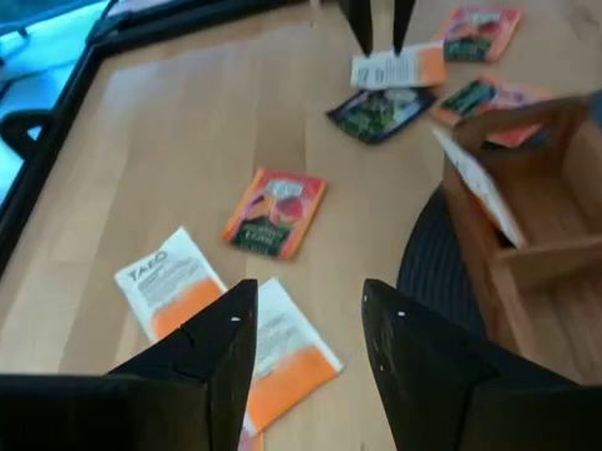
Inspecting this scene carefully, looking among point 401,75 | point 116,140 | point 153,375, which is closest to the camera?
point 153,375

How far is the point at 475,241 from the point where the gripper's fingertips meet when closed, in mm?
155

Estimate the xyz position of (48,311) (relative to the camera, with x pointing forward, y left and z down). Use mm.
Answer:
(317, 208, 71)

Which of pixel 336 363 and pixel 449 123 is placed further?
pixel 449 123

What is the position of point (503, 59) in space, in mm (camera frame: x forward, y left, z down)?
(363, -174, -143)

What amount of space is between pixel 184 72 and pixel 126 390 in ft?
1.677

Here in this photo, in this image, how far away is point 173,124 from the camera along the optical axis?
1.406 ft

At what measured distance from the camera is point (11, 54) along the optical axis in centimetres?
293.6

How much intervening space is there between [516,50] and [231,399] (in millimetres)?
401

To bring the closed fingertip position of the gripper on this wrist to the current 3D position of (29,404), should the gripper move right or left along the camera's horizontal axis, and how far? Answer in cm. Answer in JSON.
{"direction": "left", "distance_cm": 2.6}

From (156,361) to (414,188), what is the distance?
271 millimetres

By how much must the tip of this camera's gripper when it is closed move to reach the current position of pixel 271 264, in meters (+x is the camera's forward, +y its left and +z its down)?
(0.186, 0.024, 0.009)

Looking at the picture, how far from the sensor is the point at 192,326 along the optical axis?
0.243 ft

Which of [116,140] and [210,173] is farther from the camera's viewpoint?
[116,140]

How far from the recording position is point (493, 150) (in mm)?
262

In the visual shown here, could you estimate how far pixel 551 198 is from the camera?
27.2 centimetres

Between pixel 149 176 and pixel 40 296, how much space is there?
144 millimetres

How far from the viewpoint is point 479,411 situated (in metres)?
0.060

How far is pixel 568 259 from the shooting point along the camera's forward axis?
8.49 inches

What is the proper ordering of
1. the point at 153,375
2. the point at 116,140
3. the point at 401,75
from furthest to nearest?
the point at 116,140 → the point at 401,75 → the point at 153,375

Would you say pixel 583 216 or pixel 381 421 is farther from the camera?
pixel 583 216

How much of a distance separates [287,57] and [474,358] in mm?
437

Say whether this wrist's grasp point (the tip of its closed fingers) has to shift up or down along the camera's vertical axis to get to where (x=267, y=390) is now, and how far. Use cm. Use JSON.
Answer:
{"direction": "down", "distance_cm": 7.8}

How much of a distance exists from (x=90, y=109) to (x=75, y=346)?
0.323 m

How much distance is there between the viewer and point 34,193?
0.410 metres

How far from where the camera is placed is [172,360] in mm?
61

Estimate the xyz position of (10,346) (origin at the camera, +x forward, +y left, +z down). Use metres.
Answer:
(0.304, 0.232, 0.097)
